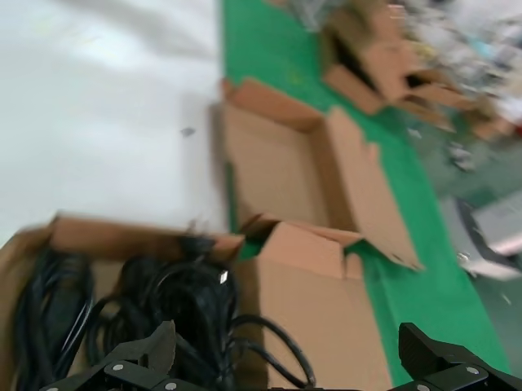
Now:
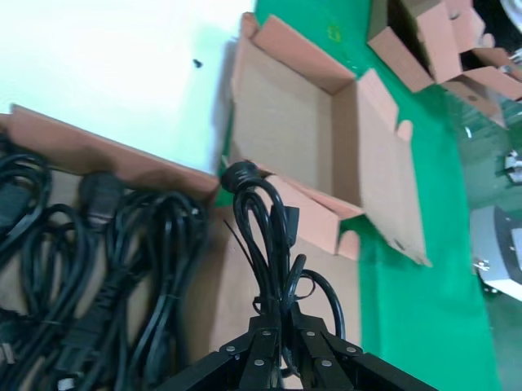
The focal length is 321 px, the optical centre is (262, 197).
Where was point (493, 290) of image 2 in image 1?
[474, 275]
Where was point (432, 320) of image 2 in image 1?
[439, 319]
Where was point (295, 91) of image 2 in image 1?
[275, 137]
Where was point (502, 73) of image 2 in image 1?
[440, 88]
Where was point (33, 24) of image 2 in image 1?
[39, 127]
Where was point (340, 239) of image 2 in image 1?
[346, 264]
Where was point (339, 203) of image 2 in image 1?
[341, 233]
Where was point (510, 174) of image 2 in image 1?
[457, 163]
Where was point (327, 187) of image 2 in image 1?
[322, 216]
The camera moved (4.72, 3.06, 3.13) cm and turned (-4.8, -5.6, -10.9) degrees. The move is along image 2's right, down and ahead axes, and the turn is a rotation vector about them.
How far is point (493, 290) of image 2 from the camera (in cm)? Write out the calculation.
In image 1: (474, 275)
Lens distortion: small
With the camera's turn undone = (474, 275) rotated by (4.8, 5.6, 10.9) degrees = (499, 295)
Shift in x = 499 − 493 = 6 px, too small to triangulate
Estimated depth ≈ 219.5 cm
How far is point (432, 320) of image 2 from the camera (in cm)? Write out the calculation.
In image 1: (439, 319)
Lens distortion: small
With the camera's turn undone = (439, 319) rotated by (4.8, 5.6, 10.9) degrees = (450, 330)
Shift in x = 450 − 432 = 18 px
Pixels from centre = 450 − 262 = 188 px
Depth = (focal length × move right − pixels from centre × move ahead) / shift = (321 × 4.72 − 188 × 3.13) / 18 = (1515.12 − 588.44) / 18 = 926.68 / 18 = 51.5 cm
